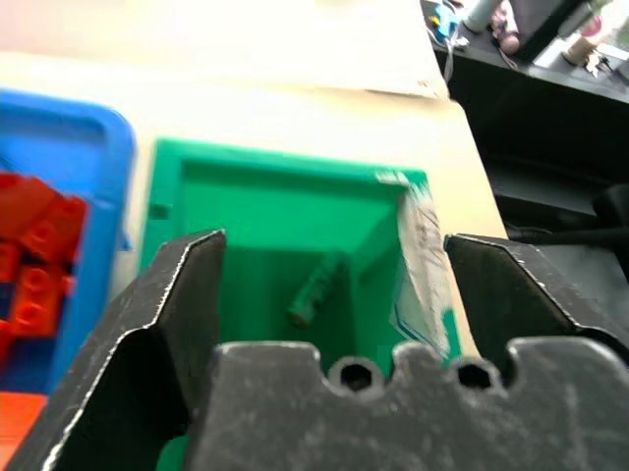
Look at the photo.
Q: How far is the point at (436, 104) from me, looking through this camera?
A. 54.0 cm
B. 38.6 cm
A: B
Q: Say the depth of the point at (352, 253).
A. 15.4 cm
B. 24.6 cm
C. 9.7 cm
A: B
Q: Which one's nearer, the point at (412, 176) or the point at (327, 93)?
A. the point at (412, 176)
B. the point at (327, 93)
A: A
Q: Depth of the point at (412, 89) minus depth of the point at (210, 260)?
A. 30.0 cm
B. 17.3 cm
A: A
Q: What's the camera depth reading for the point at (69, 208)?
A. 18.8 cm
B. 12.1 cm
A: A
